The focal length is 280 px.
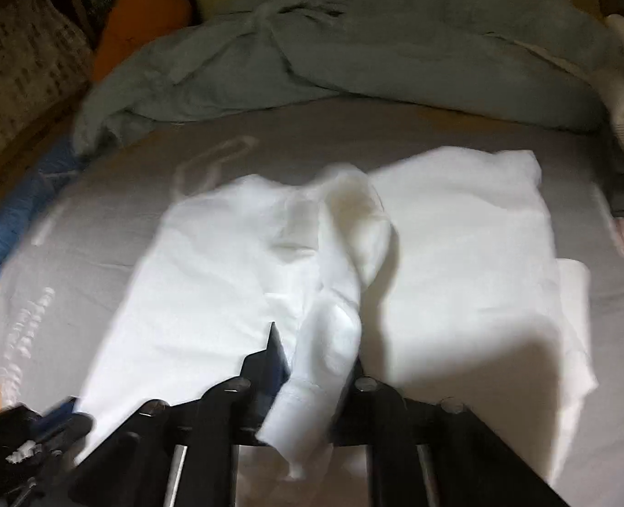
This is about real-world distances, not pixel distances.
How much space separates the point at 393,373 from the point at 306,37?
0.440 metres

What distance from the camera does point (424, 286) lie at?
0.415 feet

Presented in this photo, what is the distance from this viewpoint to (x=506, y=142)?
0.225 meters

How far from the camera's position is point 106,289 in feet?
0.724

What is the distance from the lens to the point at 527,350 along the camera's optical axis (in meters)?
0.087

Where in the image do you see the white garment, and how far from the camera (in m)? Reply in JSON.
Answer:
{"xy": [462, 246], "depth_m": 0.122}

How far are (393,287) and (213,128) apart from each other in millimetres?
416

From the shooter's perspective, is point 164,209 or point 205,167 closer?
point 164,209

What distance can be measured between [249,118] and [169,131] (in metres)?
0.199

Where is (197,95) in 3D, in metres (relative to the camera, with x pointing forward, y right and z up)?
(0.456, -0.220, 0.312)

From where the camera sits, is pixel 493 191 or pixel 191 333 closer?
pixel 493 191

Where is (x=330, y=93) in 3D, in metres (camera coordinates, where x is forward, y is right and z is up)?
(0.360, 0.029, 0.232)

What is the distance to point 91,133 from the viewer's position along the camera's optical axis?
19.92 inches

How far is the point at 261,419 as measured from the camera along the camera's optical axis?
7.4 cm

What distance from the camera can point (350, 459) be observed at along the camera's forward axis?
3.94 inches

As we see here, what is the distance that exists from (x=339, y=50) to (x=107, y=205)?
40.4 centimetres

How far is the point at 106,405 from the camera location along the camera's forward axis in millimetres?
135

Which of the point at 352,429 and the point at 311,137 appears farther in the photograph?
the point at 311,137
